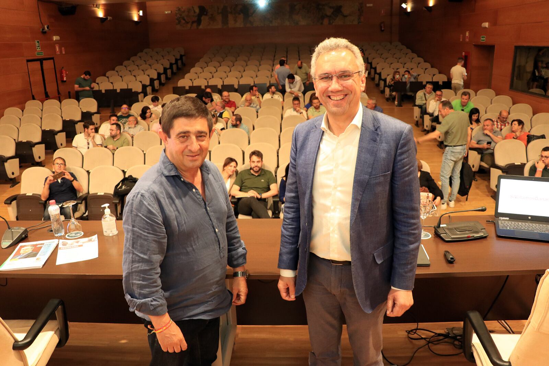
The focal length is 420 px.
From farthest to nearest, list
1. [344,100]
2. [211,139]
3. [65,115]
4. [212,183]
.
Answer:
[65,115], [211,139], [212,183], [344,100]

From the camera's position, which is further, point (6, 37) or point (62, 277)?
point (6, 37)

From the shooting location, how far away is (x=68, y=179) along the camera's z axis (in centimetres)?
455

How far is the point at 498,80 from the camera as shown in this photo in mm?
9727

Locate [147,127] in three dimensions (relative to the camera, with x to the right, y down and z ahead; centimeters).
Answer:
(-215, -94, 705)

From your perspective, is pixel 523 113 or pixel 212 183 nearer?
pixel 212 183

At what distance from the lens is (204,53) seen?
58.9 feet

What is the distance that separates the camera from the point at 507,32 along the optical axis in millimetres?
9133

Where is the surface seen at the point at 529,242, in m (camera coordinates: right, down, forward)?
(1.35, 0.31, 2.20)

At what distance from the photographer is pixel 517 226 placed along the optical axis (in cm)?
231

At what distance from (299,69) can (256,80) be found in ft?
3.89

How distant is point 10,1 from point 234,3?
362 inches

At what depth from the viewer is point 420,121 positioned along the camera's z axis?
948cm

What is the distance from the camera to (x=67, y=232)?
8.23ft

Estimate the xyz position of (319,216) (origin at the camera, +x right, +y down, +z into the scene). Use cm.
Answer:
(18, 13, 164)

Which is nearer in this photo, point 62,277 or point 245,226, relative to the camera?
point 62,277

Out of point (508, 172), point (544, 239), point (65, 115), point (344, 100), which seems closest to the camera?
point (344, 100)

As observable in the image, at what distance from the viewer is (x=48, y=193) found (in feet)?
14.4

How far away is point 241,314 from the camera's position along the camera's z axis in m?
2.72

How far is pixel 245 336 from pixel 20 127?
6646mm

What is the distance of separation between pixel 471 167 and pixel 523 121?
137 centimetres

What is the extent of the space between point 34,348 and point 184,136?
1322 mm

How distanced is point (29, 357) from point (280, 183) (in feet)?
9.61
